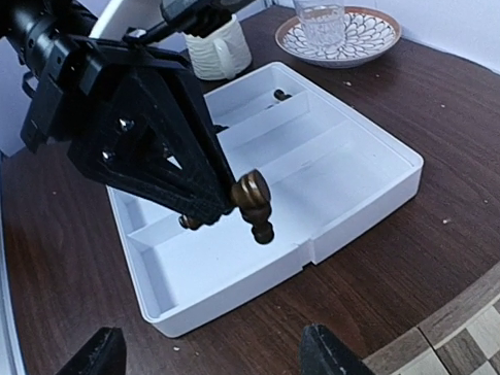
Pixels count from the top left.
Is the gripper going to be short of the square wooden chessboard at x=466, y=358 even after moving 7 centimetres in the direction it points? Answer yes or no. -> No.
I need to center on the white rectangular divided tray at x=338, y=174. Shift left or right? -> Right.
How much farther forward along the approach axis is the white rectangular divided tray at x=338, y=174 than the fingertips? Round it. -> 0.25 metres.
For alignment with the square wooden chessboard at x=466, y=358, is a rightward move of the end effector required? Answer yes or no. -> Yes.
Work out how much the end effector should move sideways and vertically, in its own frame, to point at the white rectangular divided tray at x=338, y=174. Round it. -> Right: 0.13 metres, then down: 0.07 metres.
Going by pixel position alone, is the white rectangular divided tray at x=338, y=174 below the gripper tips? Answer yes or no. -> No.
